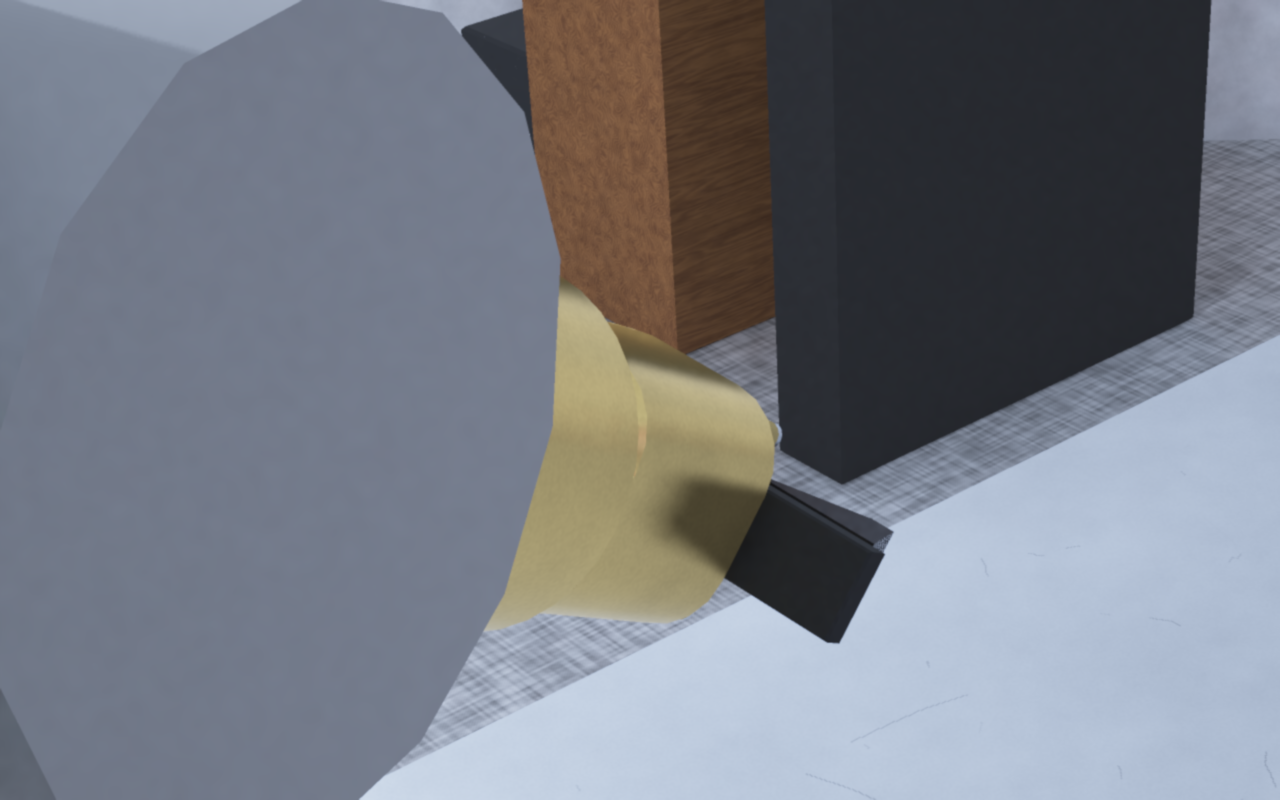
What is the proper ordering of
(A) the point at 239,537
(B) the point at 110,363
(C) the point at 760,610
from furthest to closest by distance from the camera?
(C) the point at 760,610 → (A) the point at 239,537 → (B) the point at 110,363

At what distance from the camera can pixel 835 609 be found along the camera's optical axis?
16.90 inches

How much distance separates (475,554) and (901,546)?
1.371 feet

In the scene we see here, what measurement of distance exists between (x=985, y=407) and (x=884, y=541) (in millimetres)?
1835

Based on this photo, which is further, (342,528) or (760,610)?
(760,610)

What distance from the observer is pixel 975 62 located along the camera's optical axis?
2.112 m

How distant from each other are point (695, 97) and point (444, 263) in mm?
2044

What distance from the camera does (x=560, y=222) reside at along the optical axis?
8.254ft

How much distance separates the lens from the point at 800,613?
0.433 m

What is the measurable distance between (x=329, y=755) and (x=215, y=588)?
35 mm

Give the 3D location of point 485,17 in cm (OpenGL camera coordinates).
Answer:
(-17.5, 43.2, -281.2)

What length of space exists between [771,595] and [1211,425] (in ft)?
1.216

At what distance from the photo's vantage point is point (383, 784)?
2.086ft

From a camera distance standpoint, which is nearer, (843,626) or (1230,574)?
(843,626)

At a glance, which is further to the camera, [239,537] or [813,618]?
[813,618]

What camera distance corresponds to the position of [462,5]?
2807mm

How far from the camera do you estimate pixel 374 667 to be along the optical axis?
30.0 cm

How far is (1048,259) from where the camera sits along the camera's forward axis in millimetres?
2266

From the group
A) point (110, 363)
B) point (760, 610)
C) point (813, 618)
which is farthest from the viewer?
point (760, 610)

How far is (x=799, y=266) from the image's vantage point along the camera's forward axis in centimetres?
213.7

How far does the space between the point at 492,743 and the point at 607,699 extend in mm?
34

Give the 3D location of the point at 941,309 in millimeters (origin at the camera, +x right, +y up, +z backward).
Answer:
(266, 80, -2198)

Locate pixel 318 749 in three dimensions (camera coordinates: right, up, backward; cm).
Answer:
(-3.8, -4.1, -29.4)
